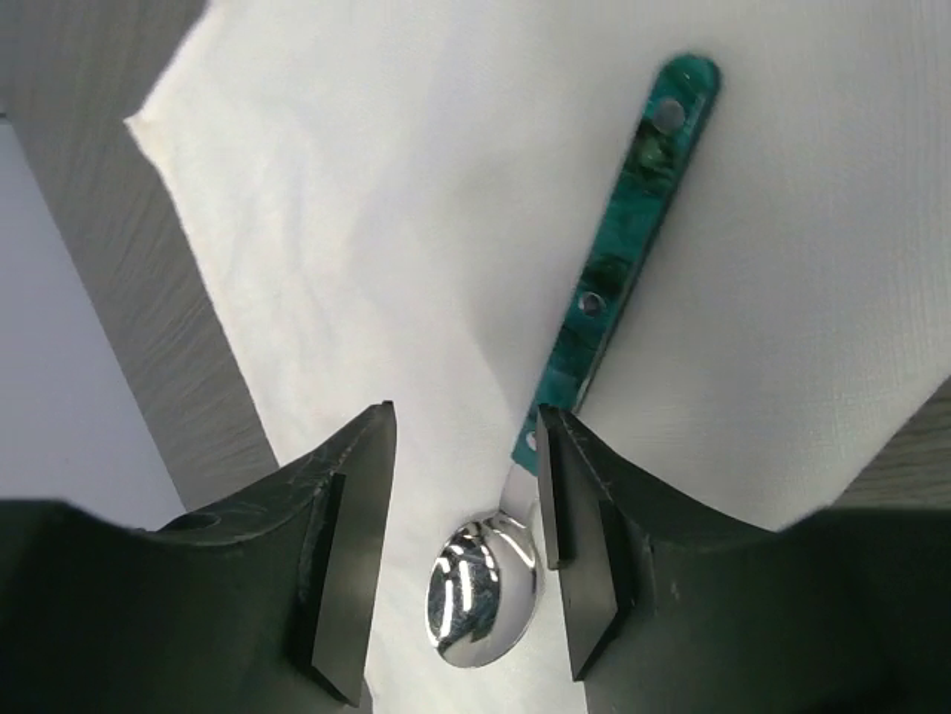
**How far must the jaws travel forward to reach the level of the napkin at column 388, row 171?
A. 16.8 cm
B. 8.7 cm**
B

**How far ahead of the fingertips, in the direction they point, is the teal handle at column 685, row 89?
A. 2.5 cm
B. 1.1 cm
C. 3.6 cm
D. 1.7 cm**
C

**Hey, is the spoon at column 483, row 579 within 4.6 cm of your fingertips right now?
A. Yes
B. No**
B

**How much left-right adjustment before the fingers are lined up with the napkin?
A. 2.7 cm left
B. 2.7 cm right**
A

**Determine the left-right offset of the teal handle from the fingertips.
A. 4.5 cm left
B. 4.5 cm right**
B

